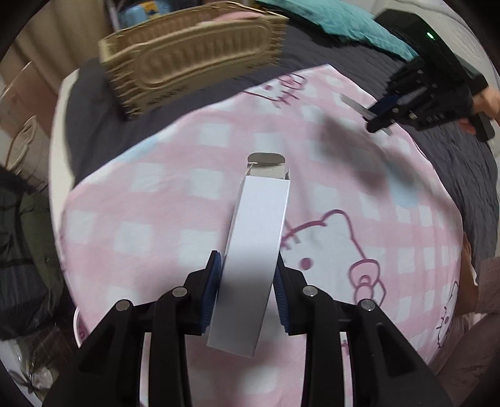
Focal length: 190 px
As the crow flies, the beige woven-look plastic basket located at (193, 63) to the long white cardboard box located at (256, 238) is 26.7 cm.
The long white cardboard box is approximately 2.7 cm in width.
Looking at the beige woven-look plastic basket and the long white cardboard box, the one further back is the beige woven-look plastic basket.
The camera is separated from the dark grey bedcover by 20.7 cm.
